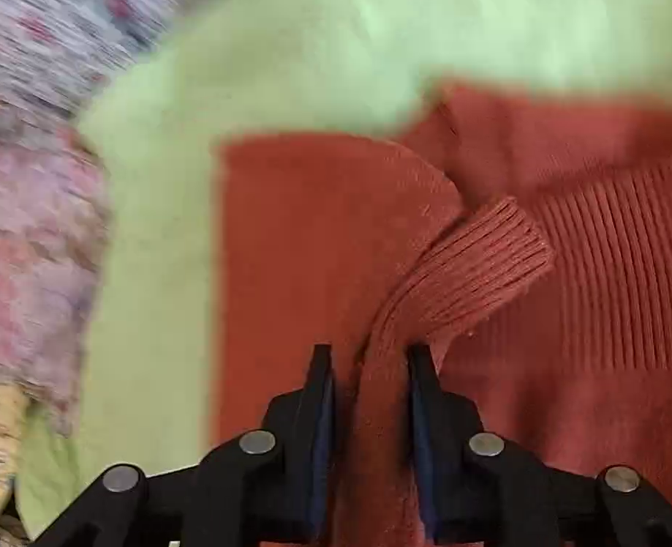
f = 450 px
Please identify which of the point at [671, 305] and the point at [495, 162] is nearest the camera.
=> the point at [671, 305]
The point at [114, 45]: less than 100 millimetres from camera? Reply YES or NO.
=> NO
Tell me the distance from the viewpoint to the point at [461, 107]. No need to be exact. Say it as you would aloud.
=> one hundred forty-eight millimetres
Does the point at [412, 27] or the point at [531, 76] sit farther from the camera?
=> the point at [412, 27]
